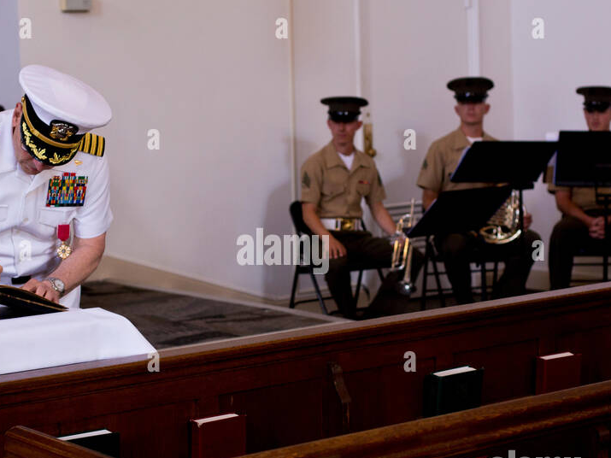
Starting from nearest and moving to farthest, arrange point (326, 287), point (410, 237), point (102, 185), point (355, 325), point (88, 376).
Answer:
point (88, 376), point (355, 325), point (102, 185), point (410, 237), point (326, 287)

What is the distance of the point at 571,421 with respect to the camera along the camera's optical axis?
7.89 ft

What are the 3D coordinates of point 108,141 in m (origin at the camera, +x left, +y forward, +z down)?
(1.19, 6.92, -0.53)

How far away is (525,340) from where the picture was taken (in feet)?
10.7

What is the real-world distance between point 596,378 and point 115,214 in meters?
4.05

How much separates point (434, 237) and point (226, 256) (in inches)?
55.0

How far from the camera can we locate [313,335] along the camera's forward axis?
2.82 m

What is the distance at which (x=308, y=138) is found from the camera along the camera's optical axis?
316 inches

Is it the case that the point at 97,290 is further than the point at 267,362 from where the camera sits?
Yes

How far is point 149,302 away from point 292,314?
85 centimetres

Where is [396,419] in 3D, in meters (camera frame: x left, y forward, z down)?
(-0.24, 2.99, 0.50)

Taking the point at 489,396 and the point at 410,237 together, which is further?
the point at 410,237

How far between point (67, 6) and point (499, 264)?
4286 millimetres

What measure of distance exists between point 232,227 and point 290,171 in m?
0.63

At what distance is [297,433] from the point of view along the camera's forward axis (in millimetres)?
2809

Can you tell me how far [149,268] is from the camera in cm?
716

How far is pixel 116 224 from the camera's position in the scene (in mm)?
6987

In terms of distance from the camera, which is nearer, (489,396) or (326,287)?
(489,396)

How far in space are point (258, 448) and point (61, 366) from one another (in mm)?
548

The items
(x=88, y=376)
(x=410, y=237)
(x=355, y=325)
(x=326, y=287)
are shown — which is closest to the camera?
(x=88, y=376)

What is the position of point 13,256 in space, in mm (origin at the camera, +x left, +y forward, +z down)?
(910, 3546, 86)

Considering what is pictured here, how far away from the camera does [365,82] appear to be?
8.36 meters

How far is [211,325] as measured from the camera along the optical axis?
5530 mm
